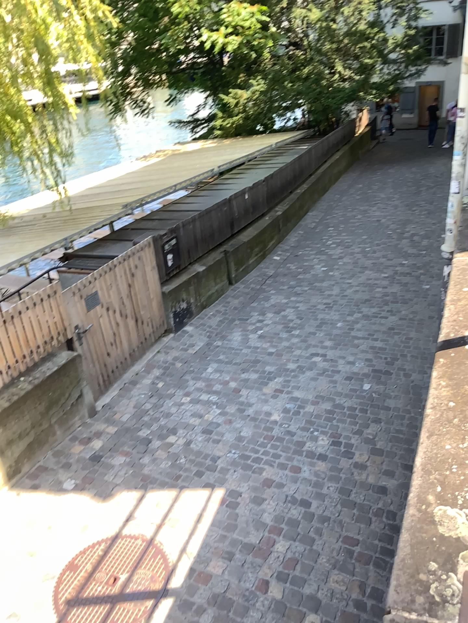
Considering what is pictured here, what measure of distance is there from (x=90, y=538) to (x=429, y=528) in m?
2.71

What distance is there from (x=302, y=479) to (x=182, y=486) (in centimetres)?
90

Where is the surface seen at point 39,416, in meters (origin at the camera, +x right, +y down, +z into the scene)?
(-1.60, 0.87, 4.23)

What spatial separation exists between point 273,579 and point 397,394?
2.19 metres

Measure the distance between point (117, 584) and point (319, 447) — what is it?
1815 millimetres

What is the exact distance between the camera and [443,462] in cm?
168

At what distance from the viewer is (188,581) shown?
312cm

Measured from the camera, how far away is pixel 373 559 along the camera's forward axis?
315 centimetres

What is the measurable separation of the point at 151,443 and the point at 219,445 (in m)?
0.59

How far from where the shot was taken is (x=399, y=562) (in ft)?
4.70

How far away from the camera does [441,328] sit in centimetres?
235

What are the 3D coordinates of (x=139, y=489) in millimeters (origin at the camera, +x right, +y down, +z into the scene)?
(-728, 1364, 3936)

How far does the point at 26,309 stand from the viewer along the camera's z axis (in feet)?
13.5

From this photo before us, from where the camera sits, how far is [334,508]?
140 inches

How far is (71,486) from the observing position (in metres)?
4.00

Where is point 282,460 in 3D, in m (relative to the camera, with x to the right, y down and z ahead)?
(0.38, 1.19, 4.09)

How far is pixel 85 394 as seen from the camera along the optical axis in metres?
4.80
